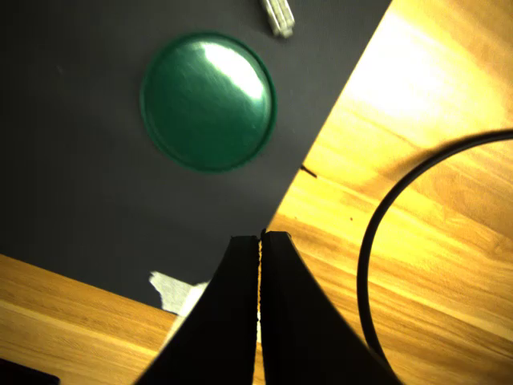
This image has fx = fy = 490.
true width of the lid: 8.0 cm
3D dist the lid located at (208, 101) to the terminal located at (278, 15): 6.2 cm
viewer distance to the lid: 28.7 cm
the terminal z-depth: 26.7 cm
